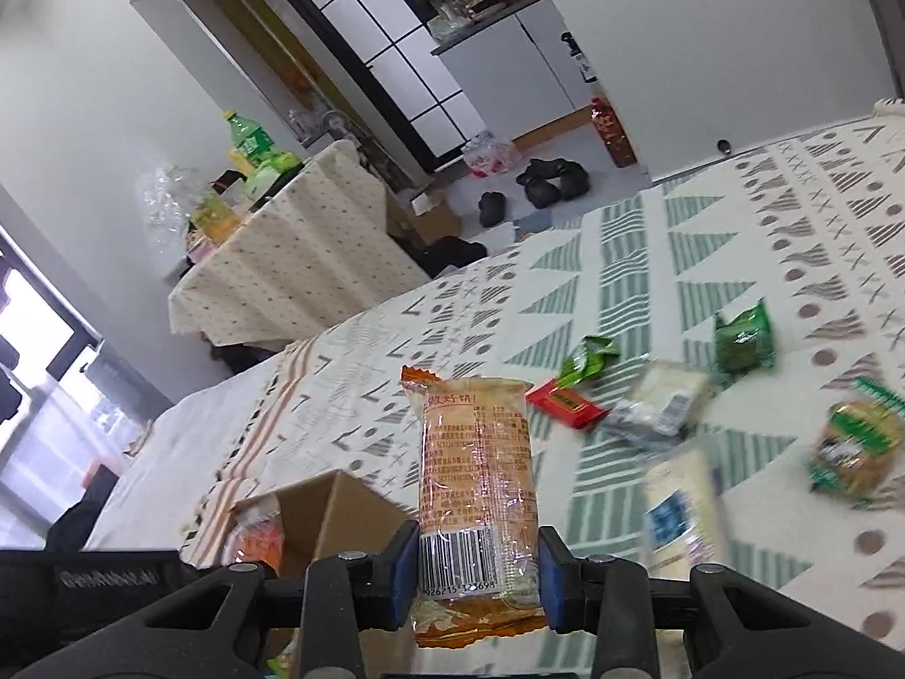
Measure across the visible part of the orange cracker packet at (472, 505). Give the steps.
Real size ~ 3.2 cm
Endpoints: (418, 508), (536, 502)
Apparent size = sqrt((536 - 418)**2 + (508 - 502)**2) = 118 px
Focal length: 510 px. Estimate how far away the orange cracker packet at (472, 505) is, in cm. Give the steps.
Distance = focal length * real size / apparent size = 510 * 3.2 / 118 = 13.8 cm
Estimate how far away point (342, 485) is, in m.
0.312
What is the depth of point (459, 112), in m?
2.844
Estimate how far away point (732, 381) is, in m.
0.317
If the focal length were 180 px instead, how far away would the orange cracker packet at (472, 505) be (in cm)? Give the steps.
Distance = focal length * real size / apparent size = 180 * 3.2 / 118 = 4.9 cm
